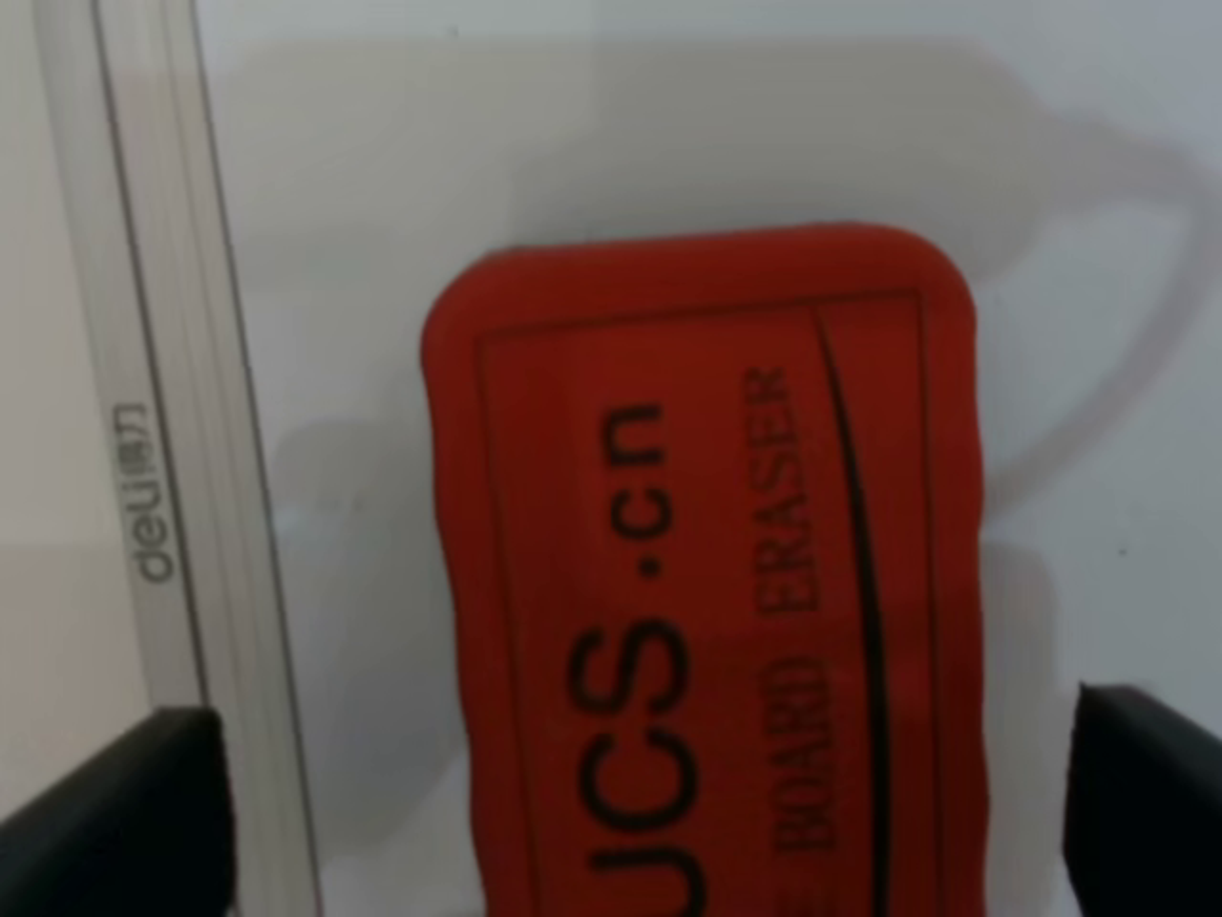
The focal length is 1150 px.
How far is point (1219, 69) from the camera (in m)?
0.130
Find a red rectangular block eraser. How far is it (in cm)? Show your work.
Location: (707, 575)
Edges: (453, 593), (978, 567)
Apparent span = √((978 − 453)² + (593 − 567)²) = 526 px
Actual span ≈ 5.5 cm
Distance = focal length × actual span ÷ apparent span = 1150 × 5.5 ÷ 526 = 12.0 cm
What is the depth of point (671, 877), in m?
0.126
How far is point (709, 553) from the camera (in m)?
0.118
